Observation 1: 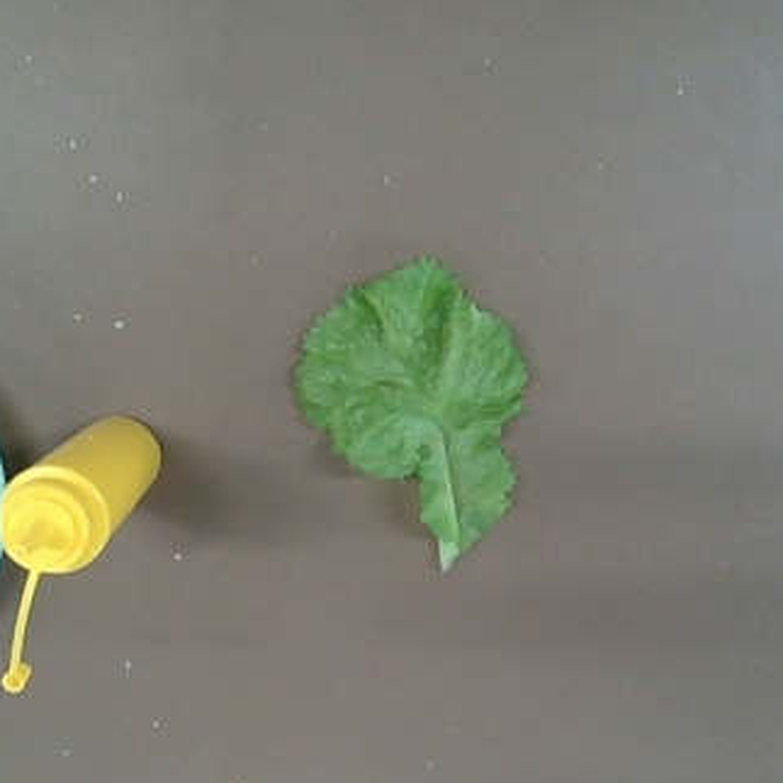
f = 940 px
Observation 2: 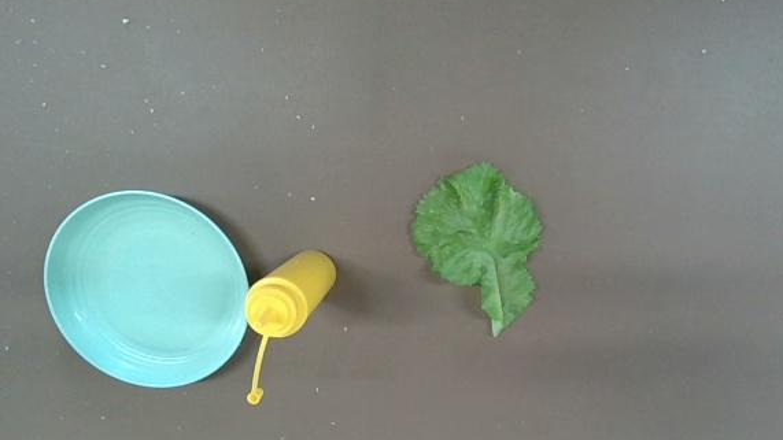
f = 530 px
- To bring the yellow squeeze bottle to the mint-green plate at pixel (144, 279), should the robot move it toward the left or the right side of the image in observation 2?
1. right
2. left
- 2
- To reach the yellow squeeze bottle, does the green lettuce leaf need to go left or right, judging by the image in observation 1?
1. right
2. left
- 2
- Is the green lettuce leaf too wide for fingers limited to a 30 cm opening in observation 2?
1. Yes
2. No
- 2
